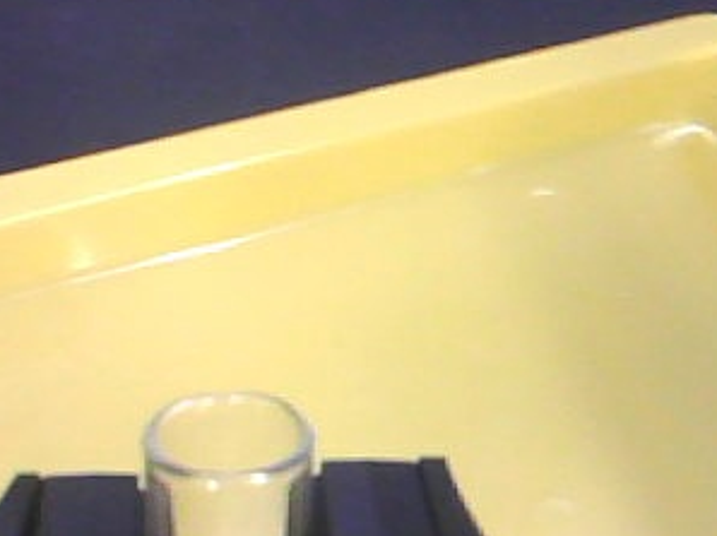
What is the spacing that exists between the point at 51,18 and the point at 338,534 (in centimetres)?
29.1

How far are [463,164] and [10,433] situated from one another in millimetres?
159

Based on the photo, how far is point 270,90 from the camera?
1.210 feet

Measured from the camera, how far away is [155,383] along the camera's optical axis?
1.054 feet

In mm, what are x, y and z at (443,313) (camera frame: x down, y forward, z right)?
(14, 357, 25)

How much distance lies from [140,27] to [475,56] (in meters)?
0.111

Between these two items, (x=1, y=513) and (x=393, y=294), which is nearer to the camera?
(x=1, y=513)

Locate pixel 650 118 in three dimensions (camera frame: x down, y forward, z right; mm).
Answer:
(-49, 400, 94)

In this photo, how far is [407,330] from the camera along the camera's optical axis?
0.352m

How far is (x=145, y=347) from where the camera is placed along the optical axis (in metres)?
0.324

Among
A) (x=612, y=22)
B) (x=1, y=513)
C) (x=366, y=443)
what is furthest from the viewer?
(x=612, y=22)

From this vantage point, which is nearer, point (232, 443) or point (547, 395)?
point (232, 443)

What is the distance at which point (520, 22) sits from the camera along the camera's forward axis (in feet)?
1.339

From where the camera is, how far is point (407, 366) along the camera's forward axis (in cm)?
34.7

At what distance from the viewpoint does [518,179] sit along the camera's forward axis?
0.381 meters

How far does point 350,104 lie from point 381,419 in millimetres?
90

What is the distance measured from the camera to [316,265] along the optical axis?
0.349 m

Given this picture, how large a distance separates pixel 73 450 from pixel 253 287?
70mm

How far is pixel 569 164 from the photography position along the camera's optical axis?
389mm

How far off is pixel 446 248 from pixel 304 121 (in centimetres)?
6.4

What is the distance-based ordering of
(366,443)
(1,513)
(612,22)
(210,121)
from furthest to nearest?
(612,22) → (210,121) → (366,443) → (1,513)

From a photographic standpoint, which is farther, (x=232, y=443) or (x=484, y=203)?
(x=484, y=203)

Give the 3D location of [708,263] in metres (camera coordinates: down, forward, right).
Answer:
(-0.002, 0.392, 0.110)
